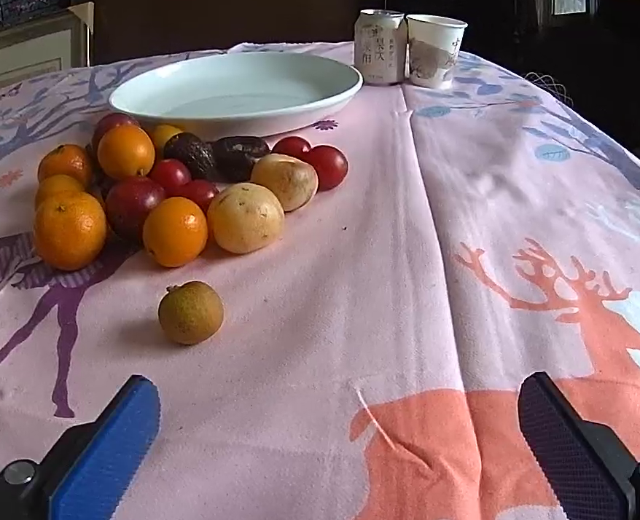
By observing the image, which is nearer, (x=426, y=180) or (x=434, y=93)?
(x=426, y=180)

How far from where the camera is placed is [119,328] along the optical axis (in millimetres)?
202

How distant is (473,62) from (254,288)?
1.786ft

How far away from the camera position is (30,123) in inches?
17.91

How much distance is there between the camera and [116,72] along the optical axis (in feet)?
1.94

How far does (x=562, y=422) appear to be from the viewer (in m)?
0.08

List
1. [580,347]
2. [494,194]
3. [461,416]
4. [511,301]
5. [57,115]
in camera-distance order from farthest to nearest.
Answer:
1. [57,115]
2. [494,194]
3. [511,301]
4. [580,347]
5. [461,416]

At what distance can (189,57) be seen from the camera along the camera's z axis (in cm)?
61.1

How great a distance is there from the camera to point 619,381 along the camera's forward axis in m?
0.17

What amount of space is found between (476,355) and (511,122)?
11.68 inches

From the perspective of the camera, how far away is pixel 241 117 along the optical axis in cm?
32.4

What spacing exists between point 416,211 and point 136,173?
178 millimetres

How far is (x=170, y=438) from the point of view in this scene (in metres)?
0.15

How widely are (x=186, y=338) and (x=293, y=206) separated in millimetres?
117

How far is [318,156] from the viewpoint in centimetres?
29.8

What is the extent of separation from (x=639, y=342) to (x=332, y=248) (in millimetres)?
176

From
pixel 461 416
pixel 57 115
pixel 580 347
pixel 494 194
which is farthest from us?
pixel 57 115

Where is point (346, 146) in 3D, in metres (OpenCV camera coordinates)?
(0.022, -0.094, 0.365)

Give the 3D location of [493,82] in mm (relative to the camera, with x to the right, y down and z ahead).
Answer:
(220, -226, 511)

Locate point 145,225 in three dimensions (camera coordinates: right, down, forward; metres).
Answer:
(-0.095, -0.018, 0.231)

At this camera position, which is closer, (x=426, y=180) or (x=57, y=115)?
(x=426, y=180)

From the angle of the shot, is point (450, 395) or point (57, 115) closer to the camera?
point (450, 395)

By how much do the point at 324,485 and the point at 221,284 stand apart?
0.12m
